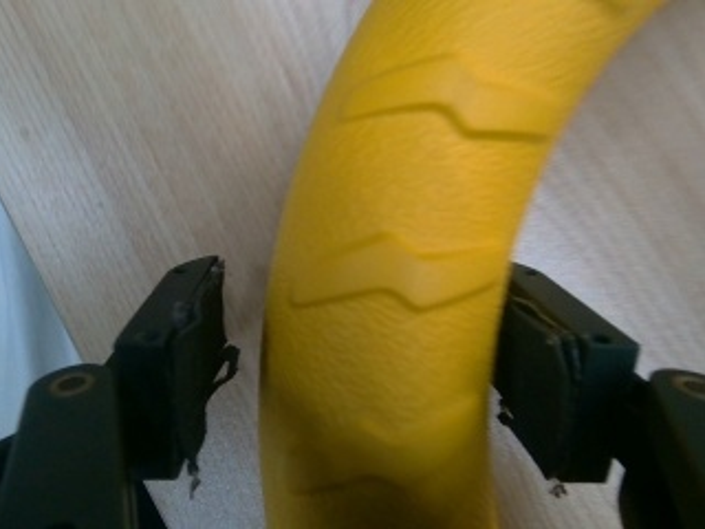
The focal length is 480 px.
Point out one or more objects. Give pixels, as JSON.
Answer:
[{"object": "ring", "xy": [415, 199]}]

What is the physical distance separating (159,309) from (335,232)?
30 mm

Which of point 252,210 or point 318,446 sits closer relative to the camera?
point 318,446

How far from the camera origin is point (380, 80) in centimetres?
7.3

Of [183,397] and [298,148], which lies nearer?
[183,397]

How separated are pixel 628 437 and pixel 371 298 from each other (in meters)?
0.040

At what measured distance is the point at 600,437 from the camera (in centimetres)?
6.9

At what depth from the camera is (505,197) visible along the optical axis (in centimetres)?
7.4

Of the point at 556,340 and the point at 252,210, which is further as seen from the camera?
the point at 252,210

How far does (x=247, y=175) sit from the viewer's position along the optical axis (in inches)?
4.41

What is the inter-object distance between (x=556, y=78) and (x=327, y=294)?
0.047m

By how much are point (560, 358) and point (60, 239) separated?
4.33 inches

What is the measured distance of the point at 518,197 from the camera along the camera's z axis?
76mm

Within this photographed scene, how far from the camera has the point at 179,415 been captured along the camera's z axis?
0.221ft

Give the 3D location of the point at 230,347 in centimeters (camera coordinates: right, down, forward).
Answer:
(-2.8, 1.9, 10.9)

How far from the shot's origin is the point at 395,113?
71 millimetres

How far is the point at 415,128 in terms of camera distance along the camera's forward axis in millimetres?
70

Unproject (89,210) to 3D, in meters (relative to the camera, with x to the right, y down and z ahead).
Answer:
(-0.064, -0.013, 0.111)
